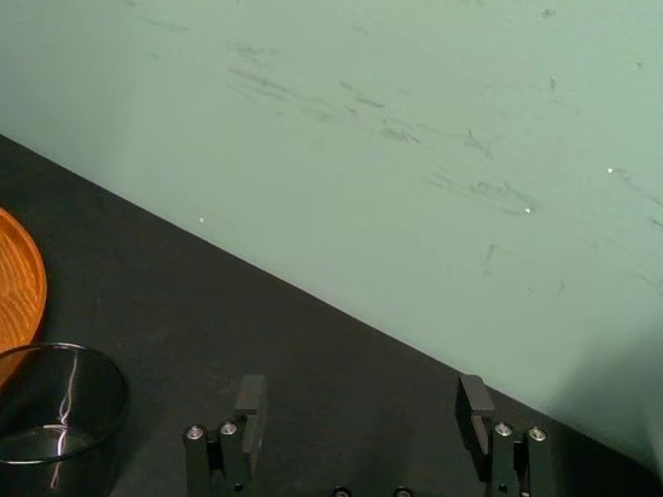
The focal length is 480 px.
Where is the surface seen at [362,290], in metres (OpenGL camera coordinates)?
(0.029, -0.038, -0.437)

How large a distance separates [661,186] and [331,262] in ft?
0.874

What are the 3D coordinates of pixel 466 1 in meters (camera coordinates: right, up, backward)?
(0.097, 0.177, -0.336)

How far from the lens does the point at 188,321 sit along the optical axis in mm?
359

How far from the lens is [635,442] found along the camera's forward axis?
0.397m

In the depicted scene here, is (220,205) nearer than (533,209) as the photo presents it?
No

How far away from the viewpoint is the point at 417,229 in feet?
1.323

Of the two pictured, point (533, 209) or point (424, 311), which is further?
point (424, 311)

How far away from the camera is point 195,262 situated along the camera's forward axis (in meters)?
0.427

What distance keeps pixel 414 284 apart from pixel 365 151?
12.3 centimetres

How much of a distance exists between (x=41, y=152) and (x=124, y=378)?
38.9 cm

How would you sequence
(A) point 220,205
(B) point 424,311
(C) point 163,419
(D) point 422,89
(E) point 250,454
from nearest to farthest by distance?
(E) point 250,454
(C) point 163,419
(D) point 422,89
(B) point 424,311
(A) point 220,205

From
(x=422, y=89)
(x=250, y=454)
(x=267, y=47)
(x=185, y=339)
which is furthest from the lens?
(x=267, y=47)

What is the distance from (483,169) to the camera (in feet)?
1.213

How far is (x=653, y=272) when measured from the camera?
0.351 metres

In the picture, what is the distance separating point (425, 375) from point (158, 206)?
30.5 cm

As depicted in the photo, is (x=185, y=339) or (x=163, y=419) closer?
(x=163, y=419)

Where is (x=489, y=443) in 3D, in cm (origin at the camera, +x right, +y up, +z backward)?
(5.0, -6.2, -14.9)

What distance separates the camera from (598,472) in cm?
36.6

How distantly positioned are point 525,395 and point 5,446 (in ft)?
1.249

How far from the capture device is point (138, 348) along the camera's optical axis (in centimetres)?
32.0

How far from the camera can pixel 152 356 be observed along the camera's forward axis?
318 millimetres

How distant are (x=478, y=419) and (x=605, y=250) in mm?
264
